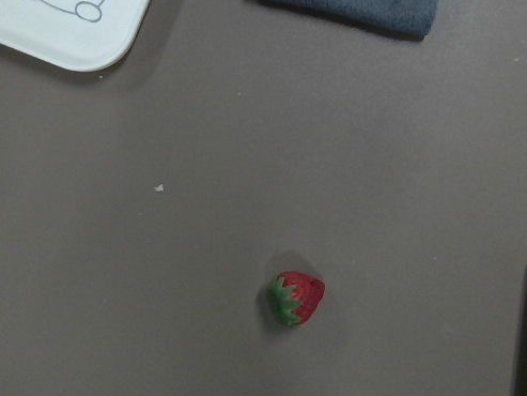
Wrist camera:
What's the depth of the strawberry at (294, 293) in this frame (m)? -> 0.287 meters.
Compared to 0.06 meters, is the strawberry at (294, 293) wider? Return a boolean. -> False
